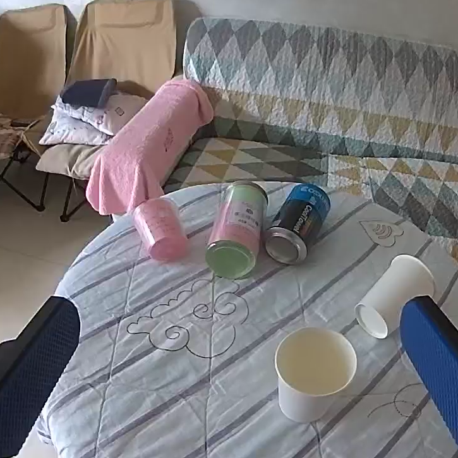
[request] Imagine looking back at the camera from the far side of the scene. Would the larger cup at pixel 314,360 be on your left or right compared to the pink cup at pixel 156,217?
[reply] left
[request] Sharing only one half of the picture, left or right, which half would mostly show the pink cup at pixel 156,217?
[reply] left
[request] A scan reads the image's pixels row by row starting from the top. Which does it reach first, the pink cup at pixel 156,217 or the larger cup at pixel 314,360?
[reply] the pink cup
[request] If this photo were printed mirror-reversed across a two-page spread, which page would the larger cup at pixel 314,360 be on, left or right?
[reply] left
